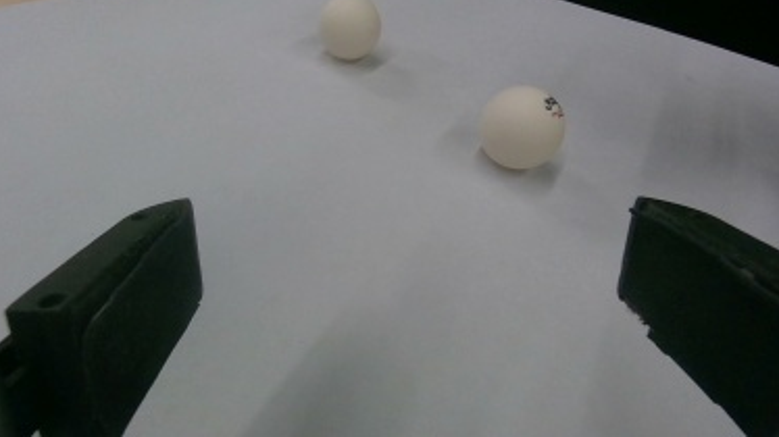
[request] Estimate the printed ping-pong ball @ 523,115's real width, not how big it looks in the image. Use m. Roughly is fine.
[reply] 0.04 meters
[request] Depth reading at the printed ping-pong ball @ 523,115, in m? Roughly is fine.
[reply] 0.20 meters
